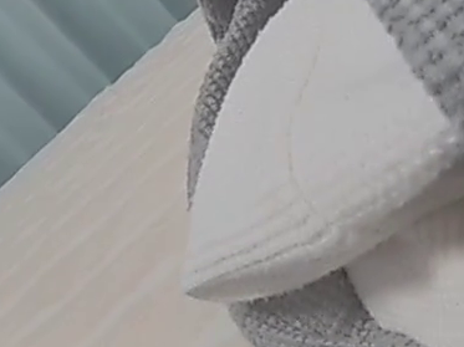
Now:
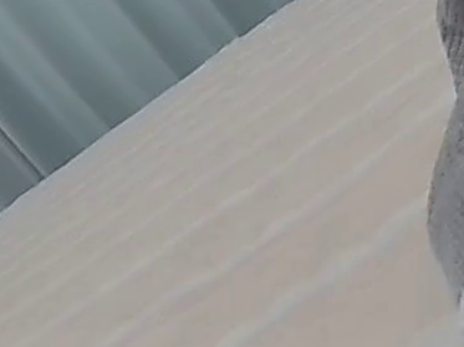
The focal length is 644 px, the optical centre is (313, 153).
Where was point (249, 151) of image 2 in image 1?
[102, 188]
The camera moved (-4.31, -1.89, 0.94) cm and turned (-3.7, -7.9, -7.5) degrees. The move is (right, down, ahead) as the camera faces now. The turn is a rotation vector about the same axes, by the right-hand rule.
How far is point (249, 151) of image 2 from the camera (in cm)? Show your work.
Same point in image 1: (102, 188)
Lens distortion: too large to triangulate
Depth by eye ~ 46.1 cm
